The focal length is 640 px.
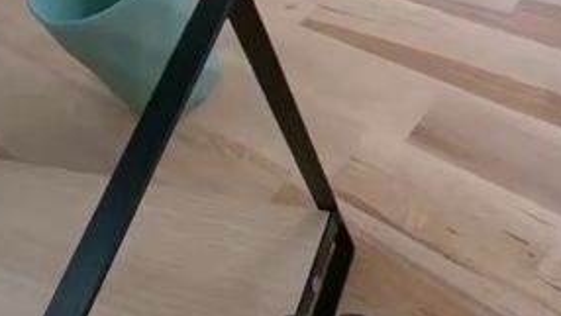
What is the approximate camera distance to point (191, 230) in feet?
1.014

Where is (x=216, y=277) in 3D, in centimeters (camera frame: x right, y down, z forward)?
(-2.9, 5.5, 28.9)

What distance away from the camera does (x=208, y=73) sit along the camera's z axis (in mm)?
415

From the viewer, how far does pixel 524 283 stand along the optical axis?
0.291m

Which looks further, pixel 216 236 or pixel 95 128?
pixel 95 128

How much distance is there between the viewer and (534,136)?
332 mm

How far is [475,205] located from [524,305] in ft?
0.187

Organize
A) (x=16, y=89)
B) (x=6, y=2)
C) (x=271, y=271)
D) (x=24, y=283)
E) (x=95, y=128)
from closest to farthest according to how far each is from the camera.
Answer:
1. (x=271, y=271)
2. (x=24, y=283)
3. (x=95, y=128)
4. (x=16, y=89)
5. (x=6, y=2)

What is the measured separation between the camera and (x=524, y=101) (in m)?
0.345

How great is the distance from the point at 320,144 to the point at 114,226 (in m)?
0.222

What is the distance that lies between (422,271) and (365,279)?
0.092 ft

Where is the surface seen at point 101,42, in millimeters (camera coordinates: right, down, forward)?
(-97, -62, 353)

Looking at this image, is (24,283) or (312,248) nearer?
(312,248)

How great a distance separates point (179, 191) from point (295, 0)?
17.9 cm

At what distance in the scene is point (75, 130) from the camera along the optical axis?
44.2 cm

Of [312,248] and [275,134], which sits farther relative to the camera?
[275,134]

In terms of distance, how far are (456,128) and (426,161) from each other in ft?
0.082

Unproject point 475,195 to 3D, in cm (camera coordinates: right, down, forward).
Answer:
(9.8, 1.9, 32.4)

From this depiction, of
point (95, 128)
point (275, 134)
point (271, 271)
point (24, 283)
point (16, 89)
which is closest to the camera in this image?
point (271, 271)

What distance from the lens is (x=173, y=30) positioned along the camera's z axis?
367 millimetres

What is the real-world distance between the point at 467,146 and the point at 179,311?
0.564ft

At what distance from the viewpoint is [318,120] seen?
14.99 inches

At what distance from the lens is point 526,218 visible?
0.308 m
